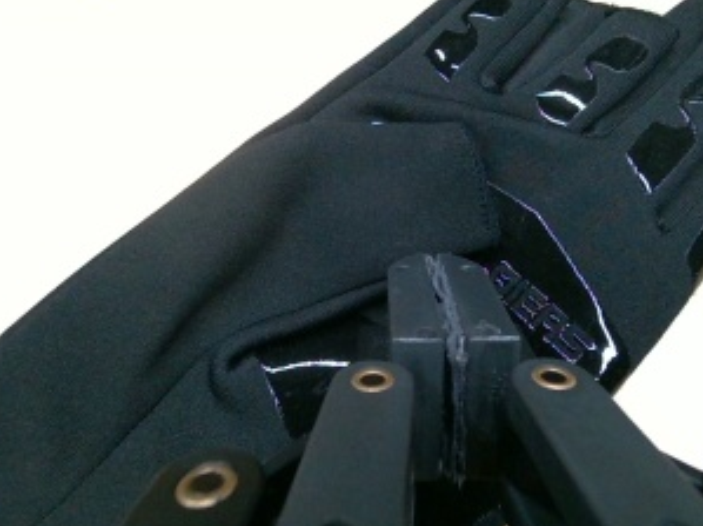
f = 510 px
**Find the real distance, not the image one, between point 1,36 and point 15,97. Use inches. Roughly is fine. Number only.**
1

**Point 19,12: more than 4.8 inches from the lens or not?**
Yes

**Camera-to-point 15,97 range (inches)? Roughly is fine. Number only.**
6

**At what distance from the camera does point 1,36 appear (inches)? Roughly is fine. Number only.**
7

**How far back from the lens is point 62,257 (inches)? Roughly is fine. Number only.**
5

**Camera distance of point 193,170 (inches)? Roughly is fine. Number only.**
5

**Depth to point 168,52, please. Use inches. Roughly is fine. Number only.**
6

